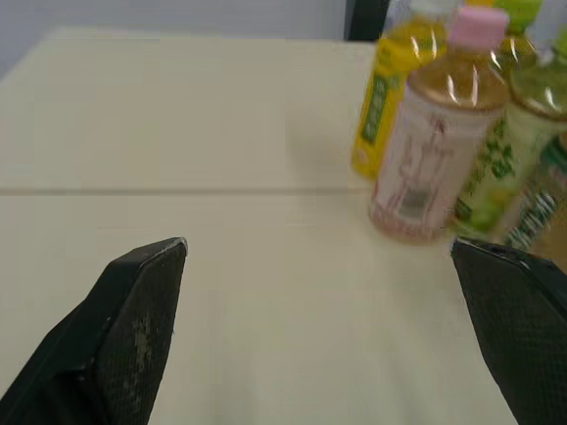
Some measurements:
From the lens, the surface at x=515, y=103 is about 23 centimetres away.
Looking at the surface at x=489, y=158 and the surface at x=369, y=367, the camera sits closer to the surface at x=369, y=367.
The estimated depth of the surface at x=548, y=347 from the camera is 7 centimetres.
